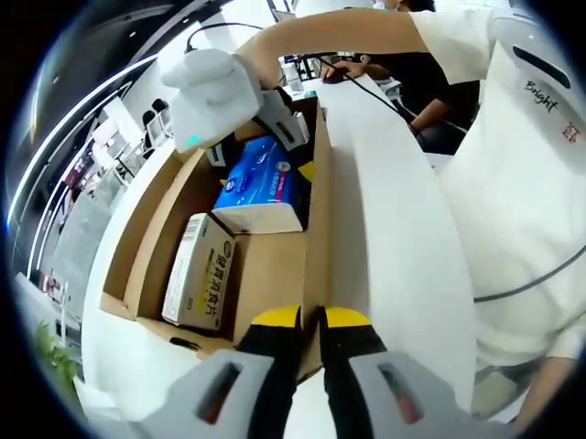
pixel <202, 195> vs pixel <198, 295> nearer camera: pixel <198, 295>
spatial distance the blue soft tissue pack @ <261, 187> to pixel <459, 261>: 8.5 inches
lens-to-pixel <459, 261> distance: 5.8 inches
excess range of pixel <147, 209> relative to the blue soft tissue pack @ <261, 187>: 2.7 inches
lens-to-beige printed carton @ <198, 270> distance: 6.6 inches
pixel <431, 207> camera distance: 7.5 inches
